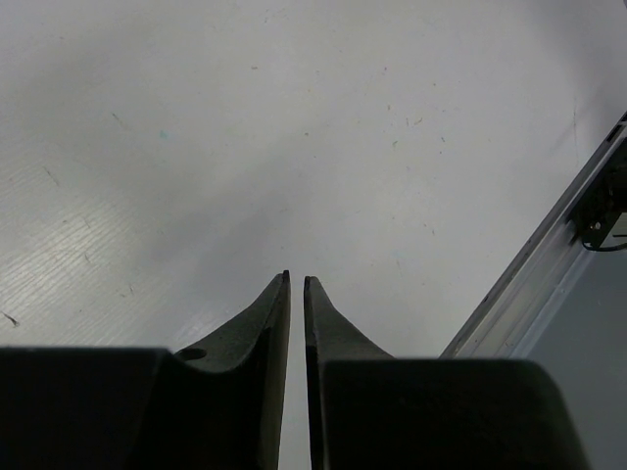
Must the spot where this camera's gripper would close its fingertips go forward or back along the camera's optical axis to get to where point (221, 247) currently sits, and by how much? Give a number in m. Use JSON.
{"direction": "forward", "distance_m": 0.182}

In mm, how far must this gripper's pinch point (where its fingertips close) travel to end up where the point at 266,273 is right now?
202

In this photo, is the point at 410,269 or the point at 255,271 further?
the point at 410,269

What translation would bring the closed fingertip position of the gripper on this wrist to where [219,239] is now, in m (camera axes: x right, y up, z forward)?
(-0.073, 0.016, 0.181)

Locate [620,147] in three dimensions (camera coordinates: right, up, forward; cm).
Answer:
(46.7, 13.7, 57.4)

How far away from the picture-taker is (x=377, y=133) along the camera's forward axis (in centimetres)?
40.2

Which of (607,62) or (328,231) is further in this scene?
(607,62)

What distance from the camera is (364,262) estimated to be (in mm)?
391

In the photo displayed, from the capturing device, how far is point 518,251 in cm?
48.7

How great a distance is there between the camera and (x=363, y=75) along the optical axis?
1.300ft

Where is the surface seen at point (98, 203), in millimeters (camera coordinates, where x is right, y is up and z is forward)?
(-164, 26, 292)

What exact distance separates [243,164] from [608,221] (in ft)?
1.753

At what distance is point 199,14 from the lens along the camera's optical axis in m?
0.328

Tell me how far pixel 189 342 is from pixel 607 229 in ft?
1.917

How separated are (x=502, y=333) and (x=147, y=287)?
0.407 m

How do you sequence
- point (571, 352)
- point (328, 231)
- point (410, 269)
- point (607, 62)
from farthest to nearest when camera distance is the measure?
point (607, 62) → point (571, 352) → point (410, 269) → point (328, 231)

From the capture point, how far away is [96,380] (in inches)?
1.28

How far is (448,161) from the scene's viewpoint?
0.441 m

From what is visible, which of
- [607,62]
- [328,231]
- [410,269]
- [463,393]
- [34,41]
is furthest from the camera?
[607,62]

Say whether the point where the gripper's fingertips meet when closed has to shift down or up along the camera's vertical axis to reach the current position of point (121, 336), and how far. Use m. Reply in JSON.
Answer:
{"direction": "down", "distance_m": 0.059}

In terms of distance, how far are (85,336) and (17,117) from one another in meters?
0.167

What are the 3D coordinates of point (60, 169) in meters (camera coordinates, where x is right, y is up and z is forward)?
(-0.187, 0.050, 0.282)

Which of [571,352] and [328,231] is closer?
[328,231]

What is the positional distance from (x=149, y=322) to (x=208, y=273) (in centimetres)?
6.0

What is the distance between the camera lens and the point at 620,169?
543 millimetres

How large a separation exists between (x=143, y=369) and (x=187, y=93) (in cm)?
33.1

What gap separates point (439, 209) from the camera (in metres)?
0.434
